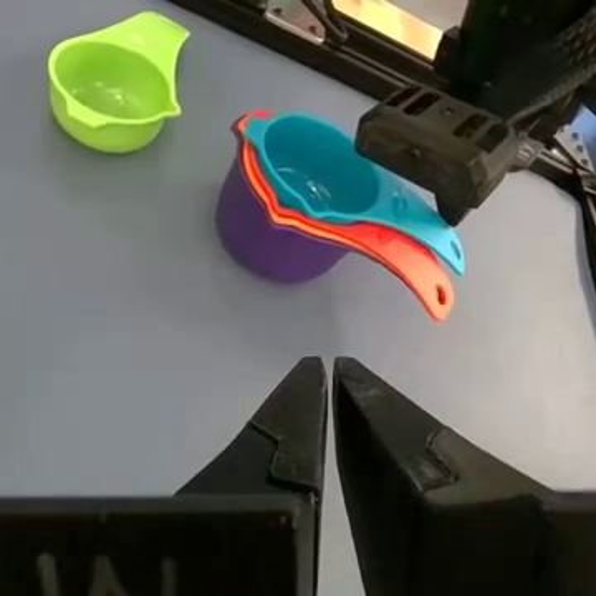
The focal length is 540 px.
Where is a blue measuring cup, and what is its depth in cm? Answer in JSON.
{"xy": [330, 184], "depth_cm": 30.9}
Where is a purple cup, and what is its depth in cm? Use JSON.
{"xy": [285, 255], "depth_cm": 28.4}
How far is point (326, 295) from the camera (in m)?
0.318
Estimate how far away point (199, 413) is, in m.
0.248
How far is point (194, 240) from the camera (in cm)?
29.7
